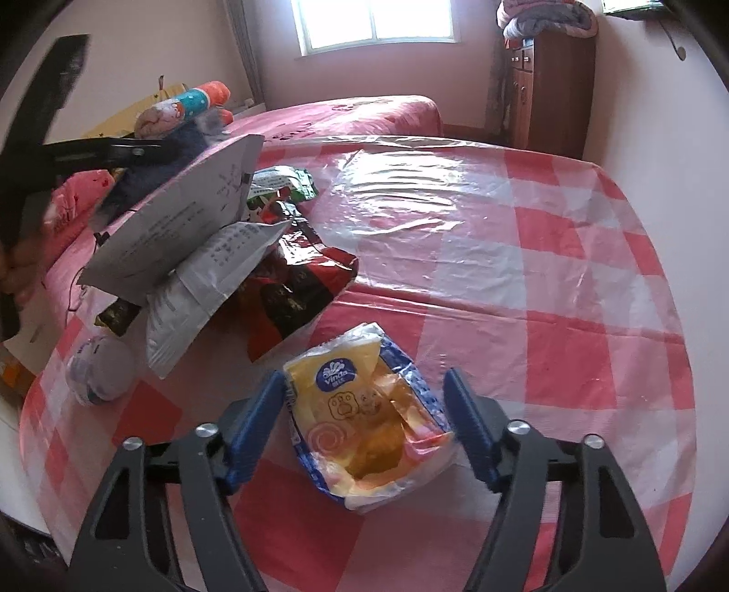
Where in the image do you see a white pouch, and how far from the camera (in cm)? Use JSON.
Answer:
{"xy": [204, 291], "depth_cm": 10.9}

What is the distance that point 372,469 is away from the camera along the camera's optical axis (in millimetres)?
93

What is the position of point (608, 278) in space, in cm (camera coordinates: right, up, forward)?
(17.1, 1.6, 14.4)

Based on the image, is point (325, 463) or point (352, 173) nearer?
point (325, 463)

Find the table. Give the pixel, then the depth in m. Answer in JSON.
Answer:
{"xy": [524, 283], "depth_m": 0.154}

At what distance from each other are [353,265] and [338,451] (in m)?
0.09

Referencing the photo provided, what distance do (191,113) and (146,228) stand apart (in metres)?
2.01

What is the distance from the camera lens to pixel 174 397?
0.436 feet

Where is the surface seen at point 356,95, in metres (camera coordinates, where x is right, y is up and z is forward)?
(-0.104, 1.884, 2.070)

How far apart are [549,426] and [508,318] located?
63 mm

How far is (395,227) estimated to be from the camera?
20.2 centimetres

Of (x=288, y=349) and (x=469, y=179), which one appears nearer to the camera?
(x=288, y=349)

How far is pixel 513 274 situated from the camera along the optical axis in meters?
0.16

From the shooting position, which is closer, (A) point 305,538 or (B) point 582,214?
(A) point 305,538

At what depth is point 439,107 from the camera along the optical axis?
75.94 inches

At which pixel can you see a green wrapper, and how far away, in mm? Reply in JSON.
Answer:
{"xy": [287, 182], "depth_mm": 222}

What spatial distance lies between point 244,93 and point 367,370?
321.6cm

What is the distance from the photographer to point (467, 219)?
19.9cm

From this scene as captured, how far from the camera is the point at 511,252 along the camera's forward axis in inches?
6.74

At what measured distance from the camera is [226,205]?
16.1cm
